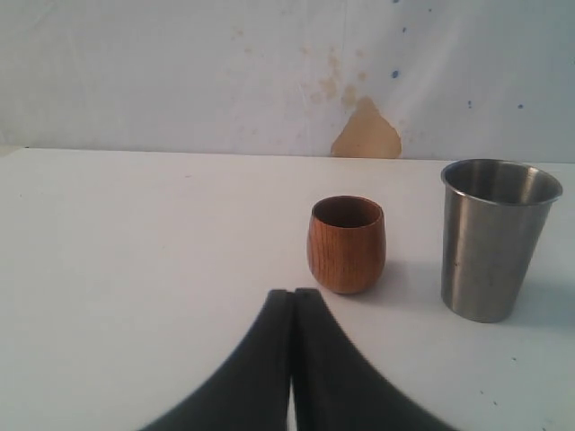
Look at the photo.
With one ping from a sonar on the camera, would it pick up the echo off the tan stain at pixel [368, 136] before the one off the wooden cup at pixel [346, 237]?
No.
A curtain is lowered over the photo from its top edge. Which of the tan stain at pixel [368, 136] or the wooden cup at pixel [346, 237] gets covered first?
The tan stain.
